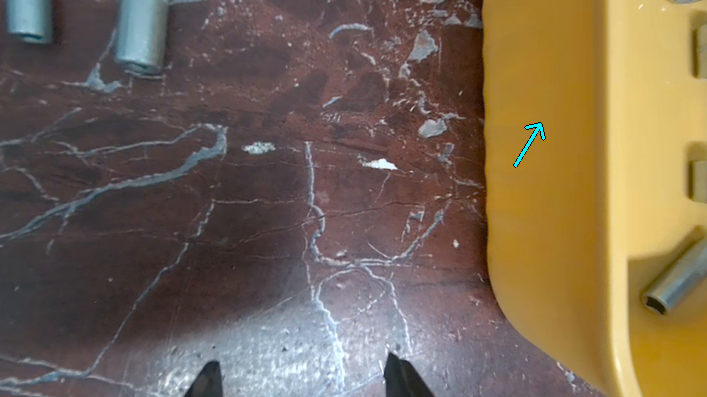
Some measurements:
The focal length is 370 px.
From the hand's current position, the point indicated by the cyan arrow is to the right.
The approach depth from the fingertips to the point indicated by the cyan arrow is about 48 millimeters.
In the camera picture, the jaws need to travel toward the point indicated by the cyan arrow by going up.
